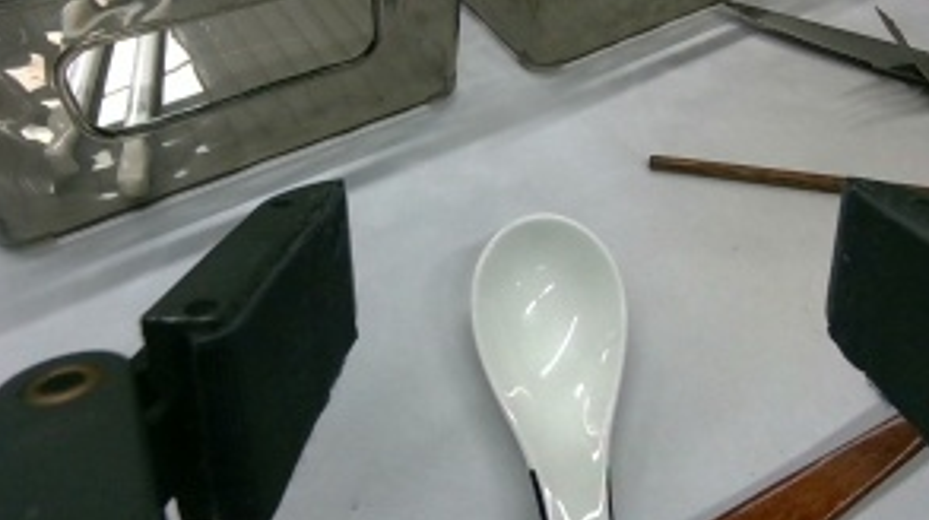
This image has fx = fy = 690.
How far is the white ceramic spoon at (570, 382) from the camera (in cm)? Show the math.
Actual size ≈ 3.4 cm
Edge pixels: (489, 382), (619, 382)
Size in the image = 619 - 489 = 130 px
Depth = focal length × actual size / size in the image = 690 × 3.4 / 130 = 18.0 cm
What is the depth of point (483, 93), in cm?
26.1
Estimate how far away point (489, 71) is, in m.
0.270
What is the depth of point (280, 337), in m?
0.073
